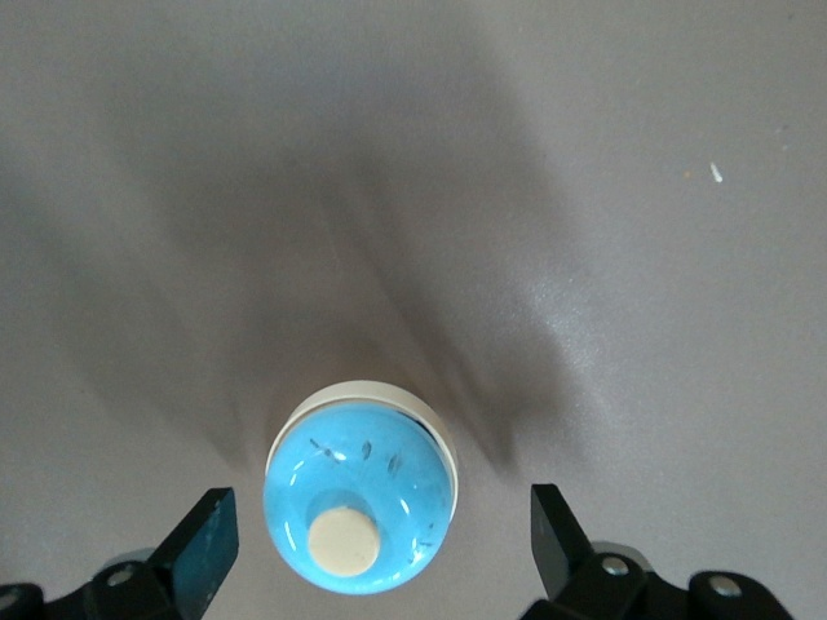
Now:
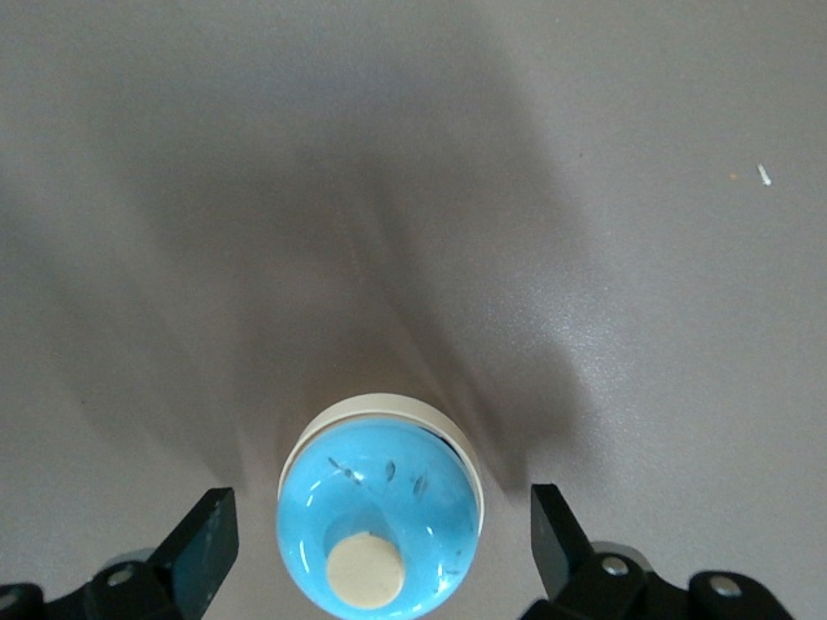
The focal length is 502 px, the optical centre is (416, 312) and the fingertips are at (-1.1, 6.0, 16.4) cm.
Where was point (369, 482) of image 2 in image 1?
[347, 461]
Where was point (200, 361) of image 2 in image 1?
[199, 346]
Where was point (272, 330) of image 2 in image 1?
[264, 318]
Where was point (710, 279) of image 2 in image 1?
[668, 271]
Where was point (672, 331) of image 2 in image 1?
[633, 319]
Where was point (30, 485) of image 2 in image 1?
[34, 469]
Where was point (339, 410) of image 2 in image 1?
[324, 395]
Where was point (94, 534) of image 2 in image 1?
[97, 513]
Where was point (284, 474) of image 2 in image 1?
[272, 454]
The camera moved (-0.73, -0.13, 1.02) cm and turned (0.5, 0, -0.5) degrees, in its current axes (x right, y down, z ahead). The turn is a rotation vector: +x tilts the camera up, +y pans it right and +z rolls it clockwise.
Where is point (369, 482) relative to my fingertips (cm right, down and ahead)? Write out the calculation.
In image 1: (347, 461)
Lens distortion: small
Without the rotation = (347, 461) rotated by (-0.5, 0, 0.5) degrees = (345, 465)
Disparity in x = 345 − 369 = -24 px
Pixels from centre = 345 − 416 = -71 px
Depth = (focal length × move right − pixels from centre × move ahead) / disparity = (502 × (-0.73) − (-71) × 1.02) / (-24) = (-366.46 − (-72.42)) / (-24) = -294.04 / (-24) = 12.3 cm
Right of the camera = (x − centre x) × depth / focal length = (369 − 416) × 12.3 / 502 = -1.2 cm
Down from the camera = (y − centre y) × depth / focal length = (482 − 312) × 12.3 / 502 = 4.2 cm
From the fingertips = (right, down, depth) − fingertips = (-1.2, 4.2, 12.3) − (-1.1, 6.0, 16.4) = (-0.1, -1.8, -4.1) cm
Between the fingers? no
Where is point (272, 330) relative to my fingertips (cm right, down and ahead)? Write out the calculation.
In image 1: (264, 318)
Lens distortion: small
Without the rotation = (264, 318) rotated by (-0.5, 0, 0.5) degrees = (264, 321)
Disparity in y = 321 − 330 = -9 px, too small to triangulate
Estimated depth ≈ 15.3 cm
Right of the camera = (x − centre x) × depth / focal length = (272 − 416) × 15.3 / 502 = -4.4 cm
Down from the camera = (y − centre y) × depth / focal length = (330 − 312) × 15.3 / 502 = 0.5 cm
From the fingertips = (right, down, depth) − fingertips = (-4.4, 0.5, 15.3) − (-1.1, 6.0, 16.4) = (-3.3, -5.5, -1.1) cm
Between the fingers? no
